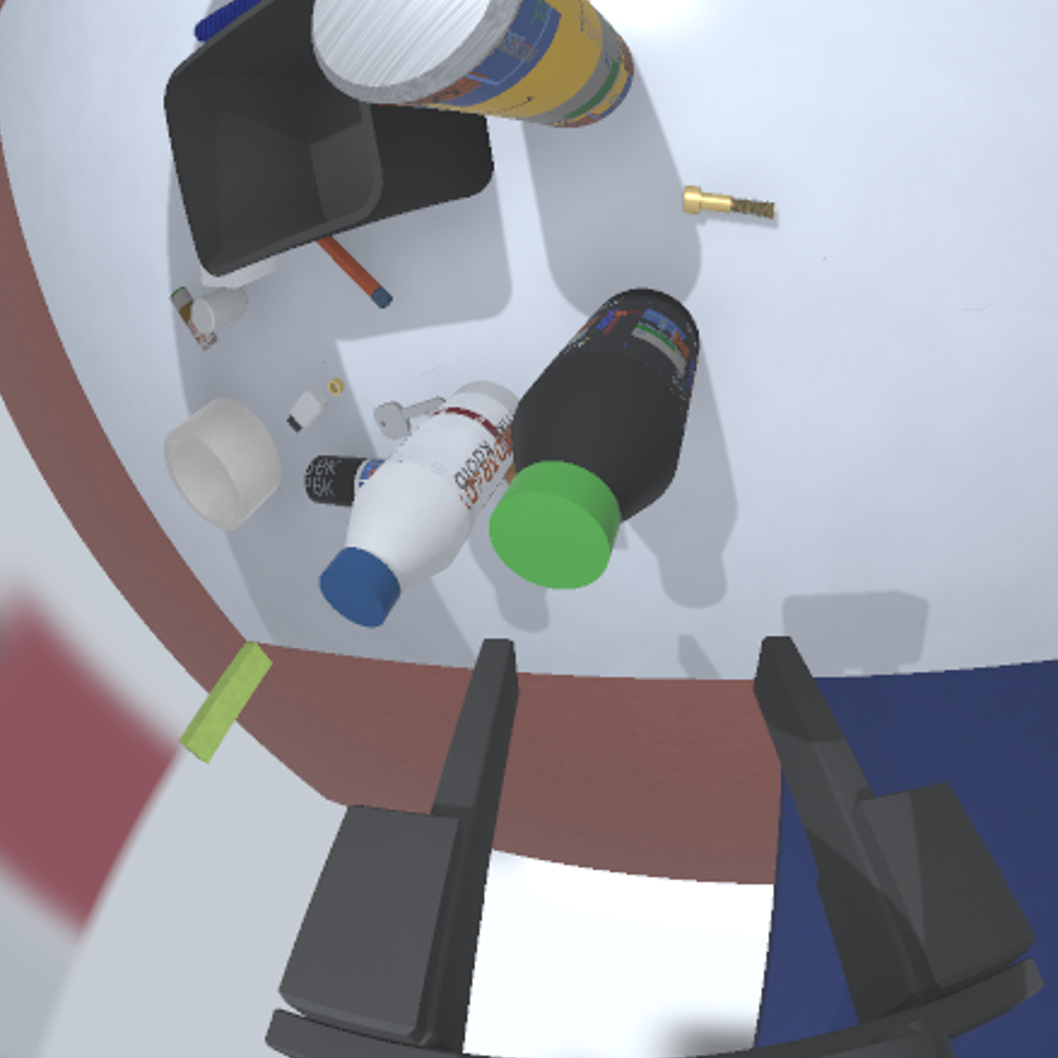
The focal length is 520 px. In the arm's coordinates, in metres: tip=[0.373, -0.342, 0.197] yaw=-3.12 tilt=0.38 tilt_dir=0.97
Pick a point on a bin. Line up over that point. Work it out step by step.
Bin: pixel (302, 140)
Spot straight below the gripper: (694, 383)
Error right in the picture: about -0.202 m
Error up in the picture: about 0.135 m
Picture right, in the arm's axes = (cos(yaw), sin(yaw)) = (cos(-3.12), sin(-3.12)) = (-1.000, -0.022)
Picture up, in the arm's axes = (-sin(yaw), cos(yaw)) = (0.022, -1.000)
Move = error right * picture right + error up * picture up = -0.202 * (-1.000, -0.022) + 0.135 * (0.022, -1.000) = (0.205, -0.131) m
New position = tip + move = (0.373, -0.342) + (0.205, -0.131) = (0.578, -0.473) m
Length of the move = sqrt(0.205^2 + (-0.131)^2) = 0.243 m
Lined up already (within 0.02 m)? 0.243 >= 0.02, so no
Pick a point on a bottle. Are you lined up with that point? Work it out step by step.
Bottle: pixel (596, 439)
Spot straight below the gripper: (694, 383)
Error right in the picture: about -0.019 m
Error up in the picture: about 0.034 m, ignoring height (the point only appears below the landing spot because of the viewpoint)
Picture right, in the arm's axes = (cos(yaw), sin(yaw)) = (cos(-3.12), sin(-3.12)) = (-1.000, -0.022)
Picture up, in the arm's axes = (-sin(yaw), cos(yaw)) = (0.022, -1.000)
Move = error right * picture right + error up * picture up = -0.019 * (-1.000, -0.022) + 0.034 * (0.022, -1.000) = (0.020, -0.034) m
New position = tip + move = (0.373, -0.342) + (0.020, -0.034) = (0.393, -0.376) m
Length of the move = sqrt(0.020^2 + (-0.034)^2) = 0.039 m
Lined up (within 0.02 m)? 0.039 >= 0.02, so no
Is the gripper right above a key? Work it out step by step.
Key: pixel (396, 415)
Spot straight below the gripper: (694, 383)
Error right in the picture: about -0.170 m
Error up in the picture: about -0.032 m
Picture right, in the arm's axes = (cos(yaw), sin(yaw)) = (cos(-3.12), sin(-3.12)) = (-1.000, -0.022)
Picture up, in the arm's axes = (-sin(yaw), cos(yaw)) = (0.022, -1.000)
Move = error right * picture right + error up * picture up = -0.170 * (-1.000, -0.022) + (-0.032) * (0.022, -1.000) = (0.169, 0.036) m
New position = tip + move = (0.373, -0.342) + (0.169, 0.036) = (0.542, -0.306) m
Length of the move = sqrt(0.169^2 + 0.036^2) = 0.173 m
Lined up (within 0.02 m)? 0.173 >= 0.02, so no
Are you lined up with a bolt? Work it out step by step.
Bolt: pixel (724, 203)
Spot straight below the gripper: (694, 383)
Error right in the picture: about 0.006 m
Error up in the picture: about 0.088 m
Picture right, in the arm's axes = (cos(yaw), sin(yaw)) = (cos(-3.12), sin(-3.12)) = (-1.000, -0.022)
Picture up, in the arm's axes = (-sin(yaw), cos(yaw)) = (0.022, -1.000)
Move = error right * picture right + error up * picture up = 0.006 * (-1.000, -0.022) + 0.088 * (0.022, -1.000) = (-0.004, -0.088) m
New position = tip + move = (0.373, -0.342) + (-0.004, -0.088) = (0.369, -0.430) m
Length of the move = sqrt((-0.004)^2 + (-0.088)^2) = 0.088 m
Lined up (within 0.02 m)? 0.088 >= 0.02, so no
